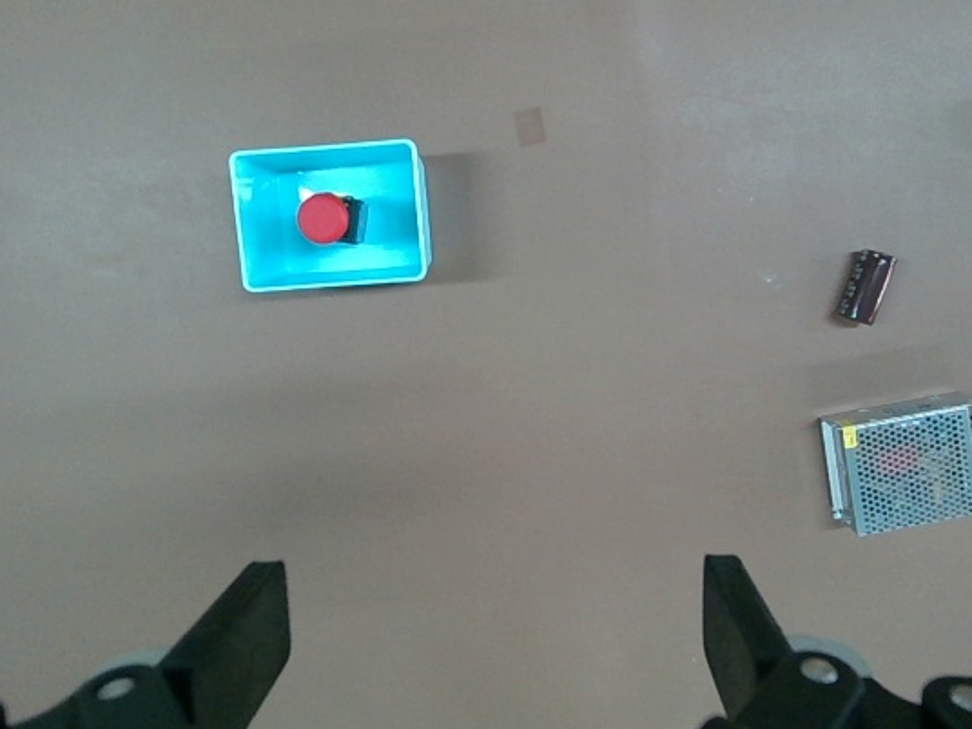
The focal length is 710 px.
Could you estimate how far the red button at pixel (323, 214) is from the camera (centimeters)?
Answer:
53.4 cm
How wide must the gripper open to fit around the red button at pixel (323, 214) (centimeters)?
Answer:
3.9 cm
